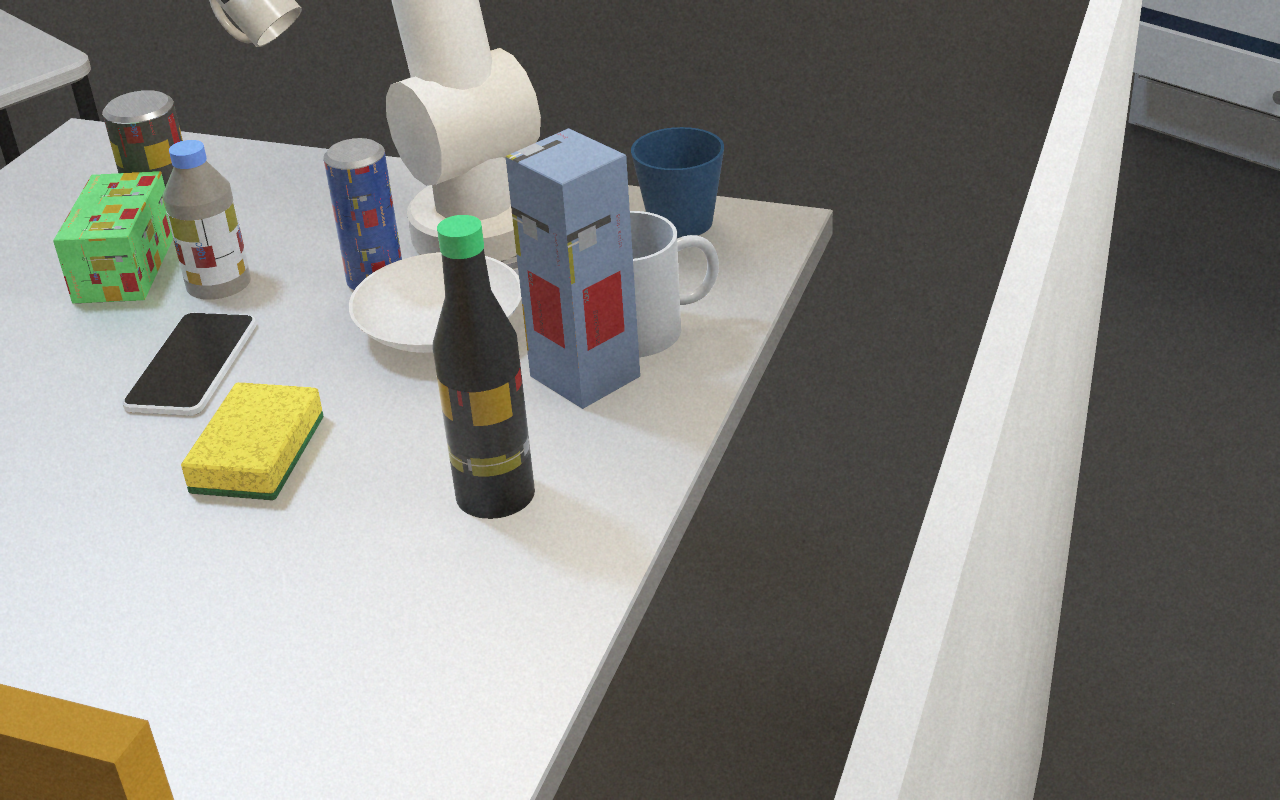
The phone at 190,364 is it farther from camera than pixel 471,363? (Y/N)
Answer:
Y.
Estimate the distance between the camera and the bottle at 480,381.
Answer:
About 1.13 m.
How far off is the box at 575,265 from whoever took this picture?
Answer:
I'd estimate 1.23 m.
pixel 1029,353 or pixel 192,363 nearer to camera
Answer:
Pixel 1029,353 is nearer.
